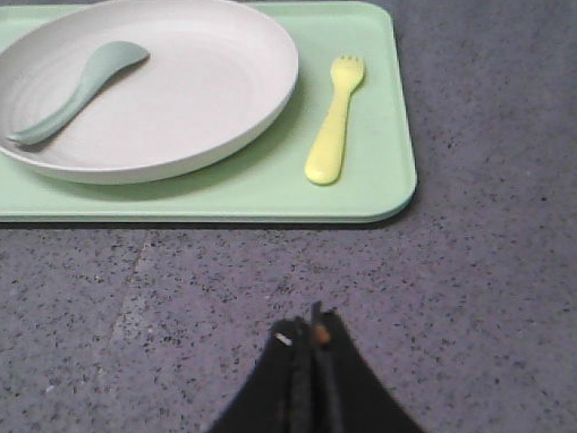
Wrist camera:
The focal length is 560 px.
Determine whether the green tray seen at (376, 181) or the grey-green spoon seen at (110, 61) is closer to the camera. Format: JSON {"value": "green tray"}
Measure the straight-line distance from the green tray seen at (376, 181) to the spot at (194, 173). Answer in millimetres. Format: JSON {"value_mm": 117}
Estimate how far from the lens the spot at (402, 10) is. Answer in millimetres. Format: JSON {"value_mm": 515}
